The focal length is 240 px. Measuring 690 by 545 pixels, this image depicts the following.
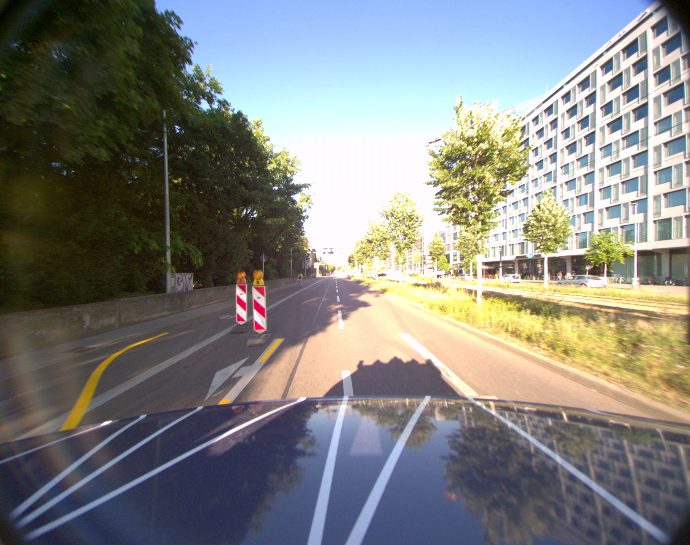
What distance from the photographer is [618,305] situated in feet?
33.1

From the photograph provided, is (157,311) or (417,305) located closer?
(157,311)

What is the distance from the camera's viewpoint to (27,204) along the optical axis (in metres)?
6.59

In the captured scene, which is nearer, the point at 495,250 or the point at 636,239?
the point at 636,239

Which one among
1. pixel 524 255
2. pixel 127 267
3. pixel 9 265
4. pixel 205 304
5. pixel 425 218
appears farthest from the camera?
pixel 524 255

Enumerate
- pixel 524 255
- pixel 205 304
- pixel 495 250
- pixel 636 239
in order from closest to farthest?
1. pixel 205 304
2. pixel 636 239
3. pixel 524 255
4. pixel 495 250

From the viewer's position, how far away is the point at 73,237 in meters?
6.24

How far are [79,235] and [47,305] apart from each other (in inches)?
83.2

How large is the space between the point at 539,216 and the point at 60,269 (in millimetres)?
24845

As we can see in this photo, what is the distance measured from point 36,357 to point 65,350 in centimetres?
51

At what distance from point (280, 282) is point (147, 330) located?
18.6 m

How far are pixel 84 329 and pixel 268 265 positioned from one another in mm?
17676

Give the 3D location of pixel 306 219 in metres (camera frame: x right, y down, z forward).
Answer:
(-4.39, -6.12, 26.85)

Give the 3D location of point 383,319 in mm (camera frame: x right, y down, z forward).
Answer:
(1286, 1531, 8344)

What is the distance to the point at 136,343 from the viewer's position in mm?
5970

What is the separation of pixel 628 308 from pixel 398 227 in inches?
480

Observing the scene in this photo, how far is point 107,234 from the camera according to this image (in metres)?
7.07

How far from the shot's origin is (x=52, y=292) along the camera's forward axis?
6215 millimetres

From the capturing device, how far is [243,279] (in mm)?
17926

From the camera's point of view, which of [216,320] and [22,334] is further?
[216,320]

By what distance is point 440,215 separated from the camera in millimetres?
8192

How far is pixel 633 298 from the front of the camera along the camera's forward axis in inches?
472

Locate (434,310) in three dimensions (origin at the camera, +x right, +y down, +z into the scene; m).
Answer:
(3.06, 1.23, 8.45)
